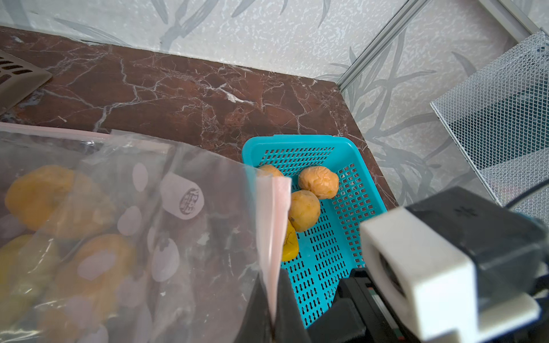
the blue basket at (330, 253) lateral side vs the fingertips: right
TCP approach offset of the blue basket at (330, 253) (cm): 21.5
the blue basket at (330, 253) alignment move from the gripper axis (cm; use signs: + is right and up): 11.7, -22.8
